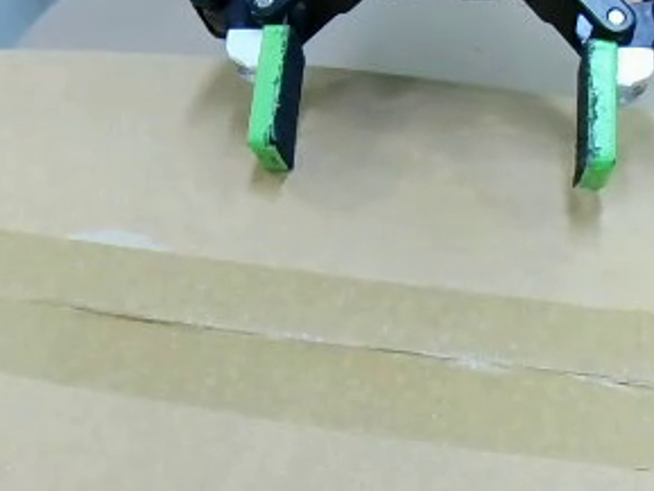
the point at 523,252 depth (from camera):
21.7 centimetres
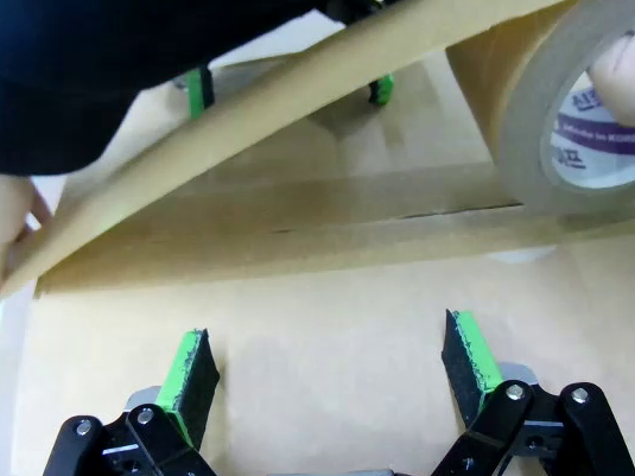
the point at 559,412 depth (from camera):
9.3 centimetres
